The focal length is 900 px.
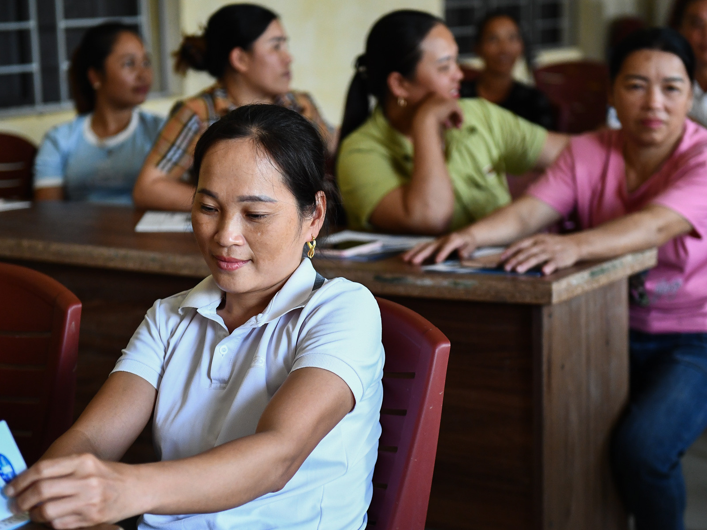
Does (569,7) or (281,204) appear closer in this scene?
(281,204)

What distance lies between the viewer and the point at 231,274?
1.26 m

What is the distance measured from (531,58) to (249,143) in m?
4.73

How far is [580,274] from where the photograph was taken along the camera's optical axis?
5.76 feet

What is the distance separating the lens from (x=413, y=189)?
233 cm

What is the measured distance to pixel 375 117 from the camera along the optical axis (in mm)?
2543

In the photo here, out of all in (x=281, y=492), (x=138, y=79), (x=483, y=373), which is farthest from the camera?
(x=138, y=79)

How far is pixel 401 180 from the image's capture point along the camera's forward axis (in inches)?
97.4

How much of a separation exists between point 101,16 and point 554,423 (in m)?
3.78

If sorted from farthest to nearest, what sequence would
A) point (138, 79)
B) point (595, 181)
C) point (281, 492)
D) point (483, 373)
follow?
1. point (138, 79)
2. point (595, 181)
3. point (483, 373)
4. point (281, 492)

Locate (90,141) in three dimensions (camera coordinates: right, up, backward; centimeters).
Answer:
(-101, 48, -346)

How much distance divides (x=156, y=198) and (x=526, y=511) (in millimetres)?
1456

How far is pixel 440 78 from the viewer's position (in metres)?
2.48

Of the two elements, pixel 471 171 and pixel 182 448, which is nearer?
pixel 182 448

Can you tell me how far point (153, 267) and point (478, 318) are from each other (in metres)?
0.76

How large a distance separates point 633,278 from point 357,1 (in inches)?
165

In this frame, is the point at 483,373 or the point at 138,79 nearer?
the point at 483,373

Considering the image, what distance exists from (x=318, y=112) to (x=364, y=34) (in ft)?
9.59

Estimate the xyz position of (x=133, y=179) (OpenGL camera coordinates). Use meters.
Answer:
(-0.84, 0.33, -3.42)

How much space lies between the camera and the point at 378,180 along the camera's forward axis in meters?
2.43

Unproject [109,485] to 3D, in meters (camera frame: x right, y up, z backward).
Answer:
(-0.25, -0.22, -0.91)

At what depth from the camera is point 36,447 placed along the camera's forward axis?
151 centimetres

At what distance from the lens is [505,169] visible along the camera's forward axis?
269cm
